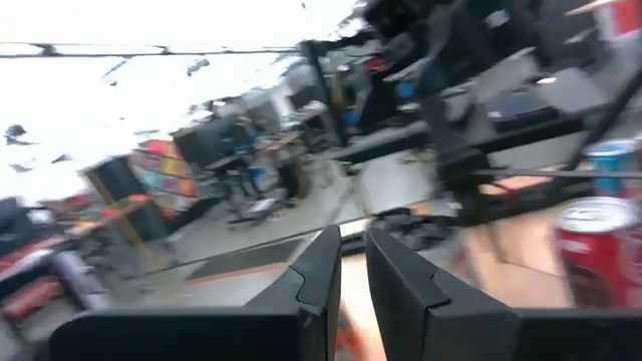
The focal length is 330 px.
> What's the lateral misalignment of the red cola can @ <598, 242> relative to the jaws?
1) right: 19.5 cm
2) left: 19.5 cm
1) right: 19.5 cm
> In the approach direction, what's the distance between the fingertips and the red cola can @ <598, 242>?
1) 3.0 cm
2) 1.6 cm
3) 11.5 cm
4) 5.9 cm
3) 11.5 cm
